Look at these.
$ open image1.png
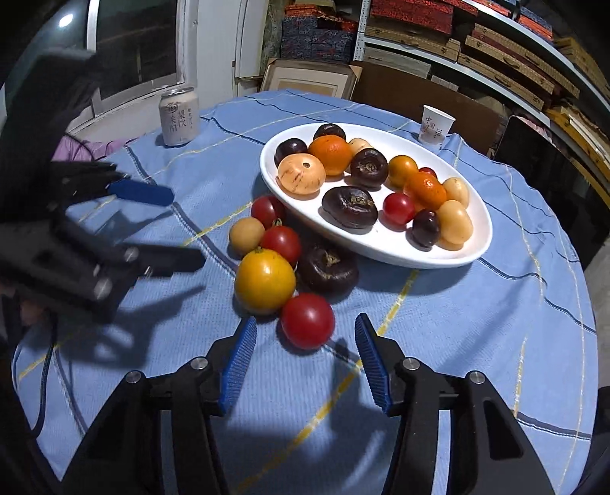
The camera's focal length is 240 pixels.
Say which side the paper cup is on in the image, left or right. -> right
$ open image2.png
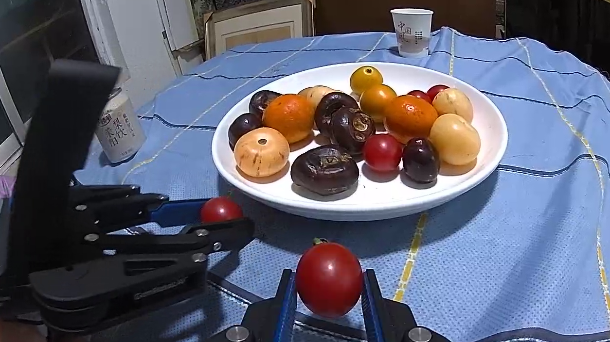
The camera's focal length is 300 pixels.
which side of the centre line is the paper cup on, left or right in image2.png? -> right
